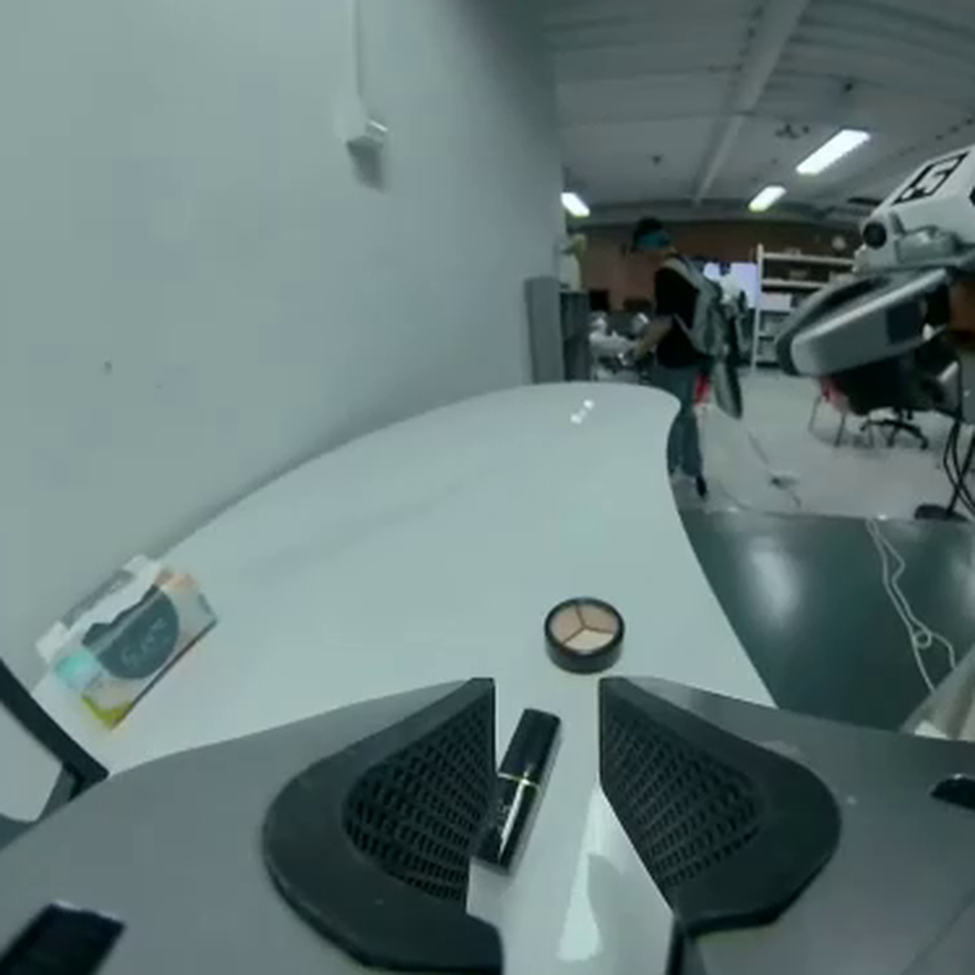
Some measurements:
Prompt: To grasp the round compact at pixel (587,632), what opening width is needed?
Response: Somewhere near 45 mm.

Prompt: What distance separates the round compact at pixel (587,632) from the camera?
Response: Approximately 226 mm.

